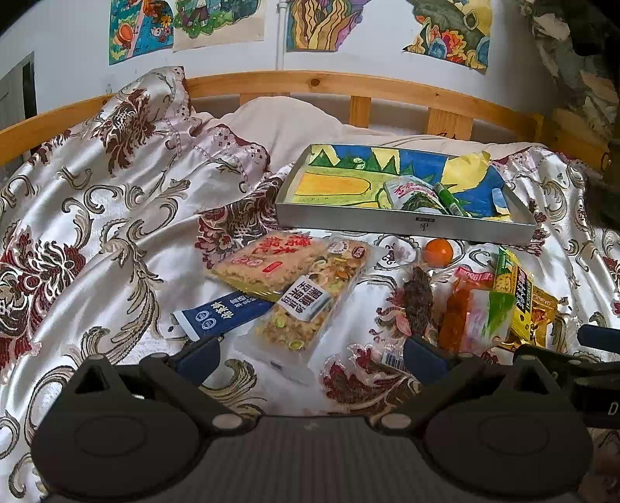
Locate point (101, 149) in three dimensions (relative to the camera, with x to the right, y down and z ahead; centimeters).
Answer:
(-28.3, -16.1, 28.4)

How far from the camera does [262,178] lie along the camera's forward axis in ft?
1.546

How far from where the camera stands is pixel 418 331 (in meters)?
0.213

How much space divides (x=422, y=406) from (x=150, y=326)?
19.4 centimetres

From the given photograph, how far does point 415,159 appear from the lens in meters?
0.500

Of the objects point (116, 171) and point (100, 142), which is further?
point (116, 171)

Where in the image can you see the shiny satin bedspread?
(116, 240)

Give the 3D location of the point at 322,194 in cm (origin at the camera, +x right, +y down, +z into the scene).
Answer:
(1.6, -11.7, 43.4)

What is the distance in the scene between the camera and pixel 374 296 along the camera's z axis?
243 mm

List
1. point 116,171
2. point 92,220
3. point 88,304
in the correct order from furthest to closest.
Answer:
point 116,171 > point 92,220 > point 88,304

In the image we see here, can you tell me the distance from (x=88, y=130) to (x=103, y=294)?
33.1 centimetres

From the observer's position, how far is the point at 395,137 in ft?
1.805

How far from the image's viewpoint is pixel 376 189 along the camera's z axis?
17.37 inches

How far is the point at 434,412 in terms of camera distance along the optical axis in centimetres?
6.2

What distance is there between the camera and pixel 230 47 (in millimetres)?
547

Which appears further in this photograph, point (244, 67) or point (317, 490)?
point (244, 67)

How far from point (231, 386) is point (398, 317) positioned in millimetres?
139

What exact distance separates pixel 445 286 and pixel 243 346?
7.41 inches

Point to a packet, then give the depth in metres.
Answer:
(415, 194), 0.371 metres
